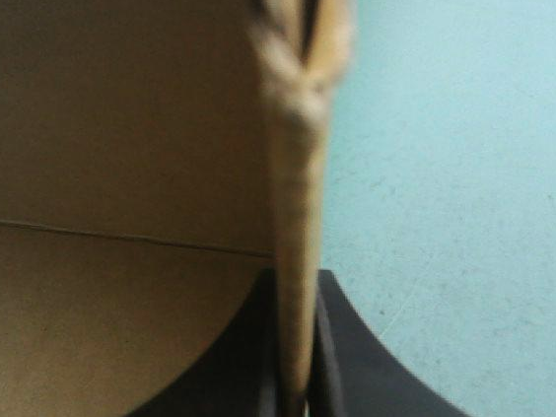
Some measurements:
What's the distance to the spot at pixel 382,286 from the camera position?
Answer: 243 mm
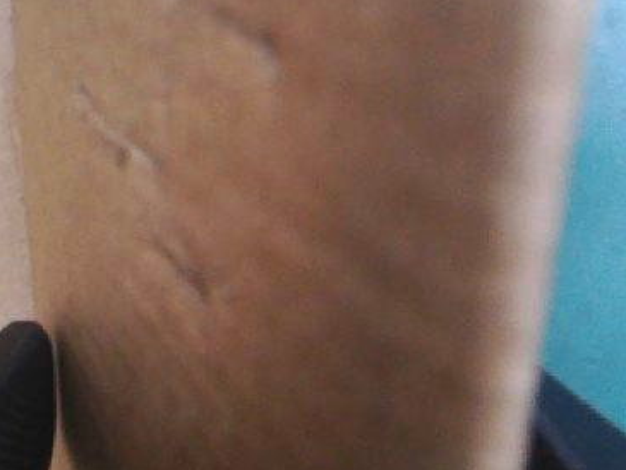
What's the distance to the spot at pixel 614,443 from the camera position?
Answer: 94 mm
